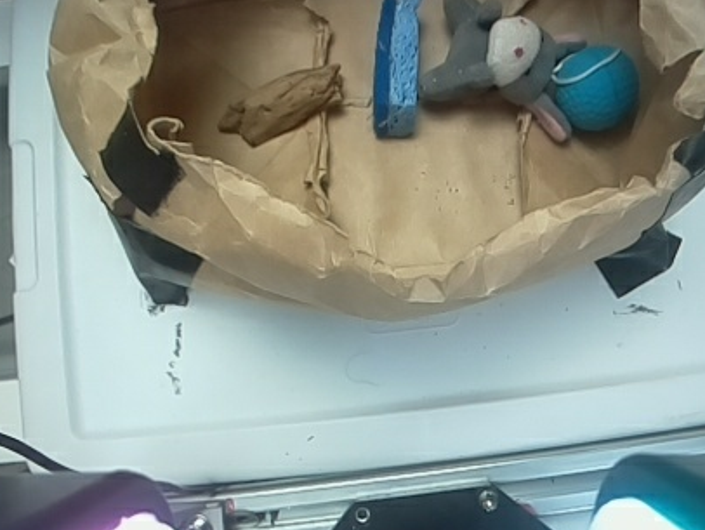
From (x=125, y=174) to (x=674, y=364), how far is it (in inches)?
10.74

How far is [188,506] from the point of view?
0.28 meters

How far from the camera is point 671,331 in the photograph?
0.951ft

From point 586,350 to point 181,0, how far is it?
0.29 metres

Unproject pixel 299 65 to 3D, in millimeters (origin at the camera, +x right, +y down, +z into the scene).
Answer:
(-28, -107, 312)

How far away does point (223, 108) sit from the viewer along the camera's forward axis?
0.31 m

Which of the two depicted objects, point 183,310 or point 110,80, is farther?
point 183,310

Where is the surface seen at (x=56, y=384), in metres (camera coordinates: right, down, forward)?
(-0.157, 0.063, 0.297)

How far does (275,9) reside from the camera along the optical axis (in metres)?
0.32

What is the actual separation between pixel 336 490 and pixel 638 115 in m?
0.23

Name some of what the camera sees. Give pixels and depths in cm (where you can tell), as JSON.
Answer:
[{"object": "flat light-blue rectangular sponge", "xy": [398, 35], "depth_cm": 28.8}, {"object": "paper-lined basin", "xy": [356, 256]}, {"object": "grey plush", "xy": [492, 56], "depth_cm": 27.4}]

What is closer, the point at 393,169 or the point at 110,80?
the point at 110,80

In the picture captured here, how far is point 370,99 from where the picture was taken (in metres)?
0.31

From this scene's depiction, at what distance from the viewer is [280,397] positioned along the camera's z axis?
292 millimetres

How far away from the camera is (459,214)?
0.30 meters

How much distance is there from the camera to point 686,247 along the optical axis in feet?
0.97

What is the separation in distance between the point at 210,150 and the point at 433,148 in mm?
117
